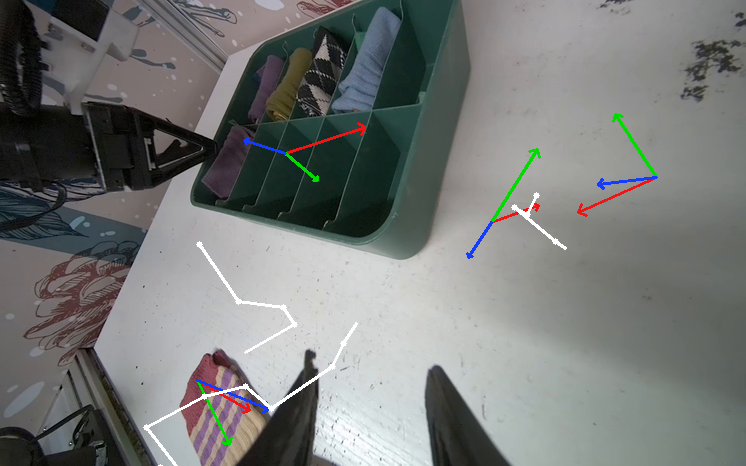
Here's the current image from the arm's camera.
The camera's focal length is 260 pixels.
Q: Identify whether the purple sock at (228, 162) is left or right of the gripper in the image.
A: left
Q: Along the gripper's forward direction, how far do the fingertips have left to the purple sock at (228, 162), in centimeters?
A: 27.8 cm
